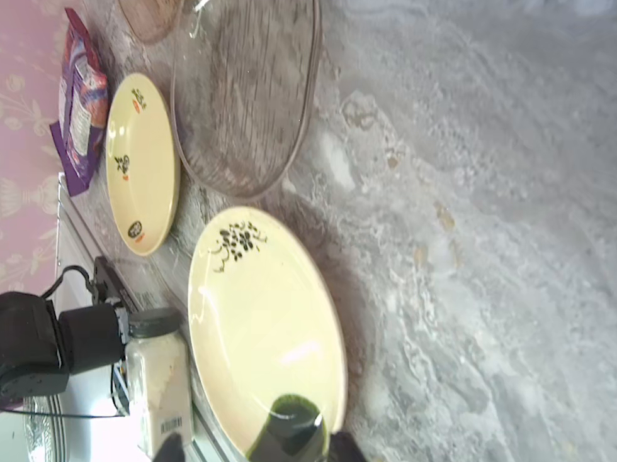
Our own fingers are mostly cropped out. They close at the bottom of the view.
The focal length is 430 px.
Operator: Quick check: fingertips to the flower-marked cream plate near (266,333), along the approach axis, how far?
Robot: approximately 6.0 inches
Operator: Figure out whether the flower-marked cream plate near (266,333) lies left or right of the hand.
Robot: right
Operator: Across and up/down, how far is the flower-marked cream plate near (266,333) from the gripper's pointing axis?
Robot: right by 0.4 inches, then down by 4.0 inches
